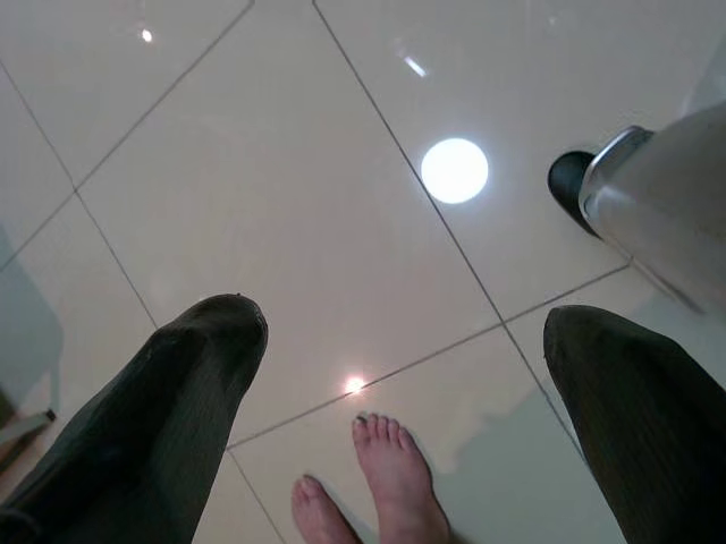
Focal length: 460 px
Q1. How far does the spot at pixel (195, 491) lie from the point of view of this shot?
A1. 7.4 cm.

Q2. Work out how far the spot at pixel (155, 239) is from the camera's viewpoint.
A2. 84.7 cm.

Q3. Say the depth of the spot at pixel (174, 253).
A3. 83.7 cm.

